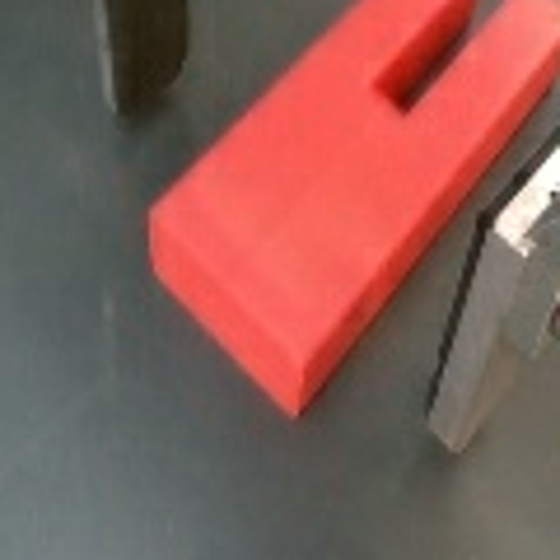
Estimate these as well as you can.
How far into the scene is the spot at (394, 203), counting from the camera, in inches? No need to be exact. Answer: Looks like 6 inches.
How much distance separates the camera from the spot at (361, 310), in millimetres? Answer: It's 141 millimetres away.
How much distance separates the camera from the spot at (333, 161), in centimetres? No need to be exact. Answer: That's 15 centimetres.
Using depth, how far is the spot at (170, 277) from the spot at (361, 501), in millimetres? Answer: Roughly 50 millimetres in a straight line.
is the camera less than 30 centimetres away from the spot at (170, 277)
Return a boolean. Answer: True
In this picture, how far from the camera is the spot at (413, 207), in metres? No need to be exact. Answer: I'd say 0.15 metres.
